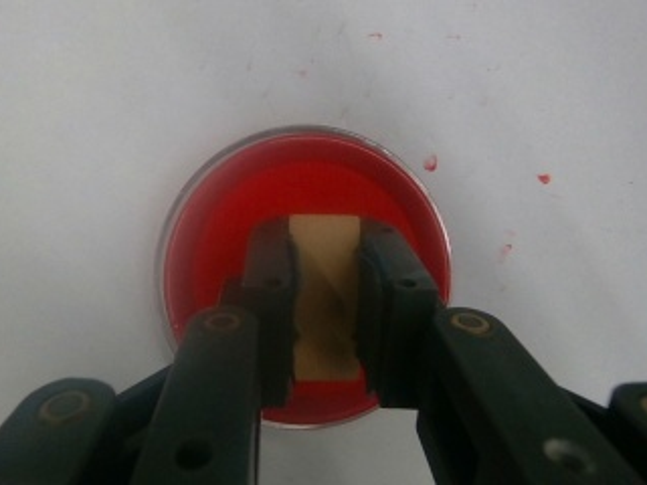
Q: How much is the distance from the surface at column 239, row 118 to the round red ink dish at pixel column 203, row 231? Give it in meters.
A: Just about 0.036 meters.
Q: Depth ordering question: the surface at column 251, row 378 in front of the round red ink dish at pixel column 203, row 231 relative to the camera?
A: yes
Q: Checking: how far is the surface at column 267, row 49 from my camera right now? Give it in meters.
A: Its depth is about 0.126 meters.
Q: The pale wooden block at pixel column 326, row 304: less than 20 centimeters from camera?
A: yes
